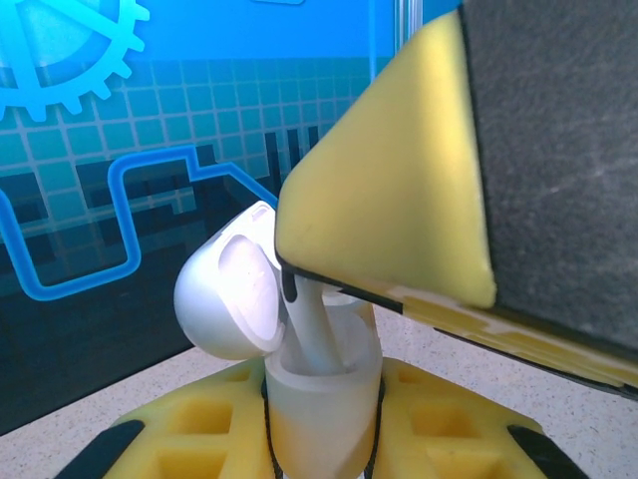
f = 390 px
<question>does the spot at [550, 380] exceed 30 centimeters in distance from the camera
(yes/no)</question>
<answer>yes</answer>
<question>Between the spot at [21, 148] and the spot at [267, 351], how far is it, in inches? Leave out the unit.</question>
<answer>19.0</answer>
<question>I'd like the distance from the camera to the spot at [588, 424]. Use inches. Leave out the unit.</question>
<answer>16.1</answer>
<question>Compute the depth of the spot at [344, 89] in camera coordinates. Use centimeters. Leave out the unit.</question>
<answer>68.5</answer>
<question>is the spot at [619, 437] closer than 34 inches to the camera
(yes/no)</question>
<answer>yes</answer>
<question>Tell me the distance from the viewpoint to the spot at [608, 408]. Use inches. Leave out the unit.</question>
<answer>16.8</answer>
